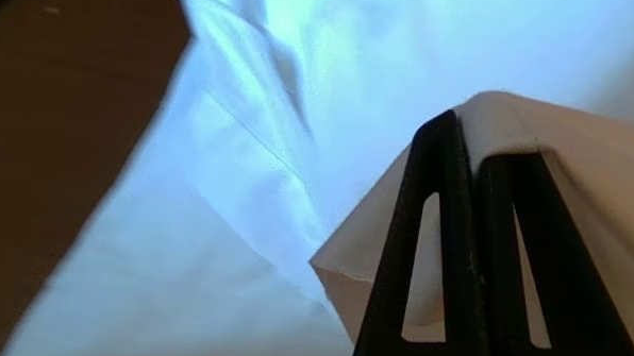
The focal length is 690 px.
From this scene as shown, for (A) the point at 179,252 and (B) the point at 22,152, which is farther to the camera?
(B) the point at 22,152

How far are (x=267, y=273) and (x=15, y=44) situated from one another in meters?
1.148

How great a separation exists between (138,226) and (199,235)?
41mm

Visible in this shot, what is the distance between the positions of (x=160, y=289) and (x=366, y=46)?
175 millimetres

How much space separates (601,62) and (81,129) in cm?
107.6

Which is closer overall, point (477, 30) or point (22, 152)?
point (477, 30)

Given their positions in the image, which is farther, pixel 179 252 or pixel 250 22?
pixel 250 22

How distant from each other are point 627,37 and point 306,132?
18.8 centimetres

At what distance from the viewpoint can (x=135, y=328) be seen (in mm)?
367

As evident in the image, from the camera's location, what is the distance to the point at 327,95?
0.405 meters

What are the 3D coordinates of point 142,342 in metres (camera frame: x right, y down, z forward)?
(-0.086, 0.082, 0.360)

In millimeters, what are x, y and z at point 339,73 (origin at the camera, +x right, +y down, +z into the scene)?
(15, -61, 400)

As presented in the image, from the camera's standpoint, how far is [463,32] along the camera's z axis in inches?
13.74

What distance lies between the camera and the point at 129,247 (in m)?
0.410

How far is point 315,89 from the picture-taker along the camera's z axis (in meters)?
0.413

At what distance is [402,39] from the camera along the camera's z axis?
14.75 inches

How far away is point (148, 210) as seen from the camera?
1.395ft

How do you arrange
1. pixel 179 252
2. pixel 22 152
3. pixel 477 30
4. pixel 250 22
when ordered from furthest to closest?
pixel 22 152
pixel 250 22
pixel 179 252
pixel 477 30

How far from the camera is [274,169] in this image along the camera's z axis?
40.9 cm

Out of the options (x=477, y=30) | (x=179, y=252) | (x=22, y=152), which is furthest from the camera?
(x=22, y=152)

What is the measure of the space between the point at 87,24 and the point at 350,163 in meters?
1.143

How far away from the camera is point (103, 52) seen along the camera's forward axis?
134.2 cm

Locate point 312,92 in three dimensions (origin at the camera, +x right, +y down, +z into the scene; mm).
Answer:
(-1, -51, 416)
